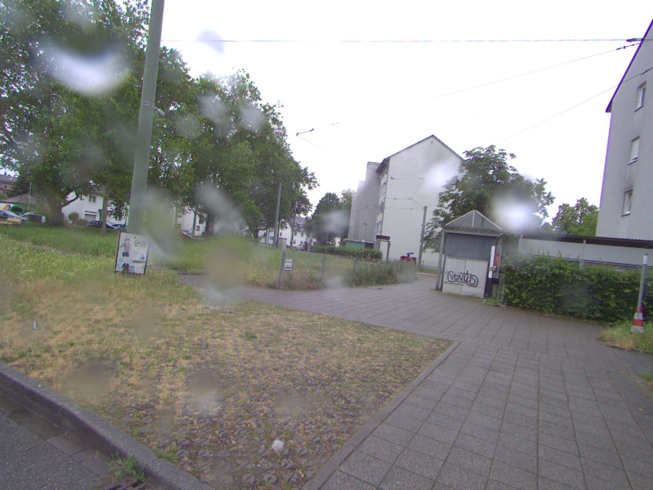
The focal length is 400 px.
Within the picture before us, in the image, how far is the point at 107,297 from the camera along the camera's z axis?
23.9 ft

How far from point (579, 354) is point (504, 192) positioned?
35.6 meters

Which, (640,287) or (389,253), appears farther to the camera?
(389,253)

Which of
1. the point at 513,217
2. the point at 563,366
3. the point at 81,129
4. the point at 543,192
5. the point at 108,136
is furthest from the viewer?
the point at 543,192

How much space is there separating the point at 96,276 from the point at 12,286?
1.64 metres

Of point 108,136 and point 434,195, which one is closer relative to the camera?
point 108,136

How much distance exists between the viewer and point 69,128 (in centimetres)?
2040

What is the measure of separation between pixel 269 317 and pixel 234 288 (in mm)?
4053

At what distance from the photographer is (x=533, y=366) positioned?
608 centimetres

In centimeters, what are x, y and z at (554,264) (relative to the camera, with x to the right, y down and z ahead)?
(683, 58, 1236)

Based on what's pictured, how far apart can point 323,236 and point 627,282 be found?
66.2 m

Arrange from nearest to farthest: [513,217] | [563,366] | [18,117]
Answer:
1. [563,366]
2. [18,117]
3. [513,217]

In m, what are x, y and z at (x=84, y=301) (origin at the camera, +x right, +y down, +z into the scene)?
(-4.15, 0.92, 6.71)

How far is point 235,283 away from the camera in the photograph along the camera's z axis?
40.0ft

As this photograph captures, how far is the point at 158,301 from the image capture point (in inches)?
297

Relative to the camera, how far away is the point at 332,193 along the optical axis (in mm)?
78769

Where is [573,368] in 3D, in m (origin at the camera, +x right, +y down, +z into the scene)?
(3.70, 1.79, 6.17)

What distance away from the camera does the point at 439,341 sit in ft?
23.4

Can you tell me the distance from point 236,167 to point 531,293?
24.7 metres

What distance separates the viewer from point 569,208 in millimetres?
73007

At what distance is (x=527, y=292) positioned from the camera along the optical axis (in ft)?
40.9

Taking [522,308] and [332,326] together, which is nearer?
[332,326]

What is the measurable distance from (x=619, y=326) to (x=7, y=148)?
40.6m
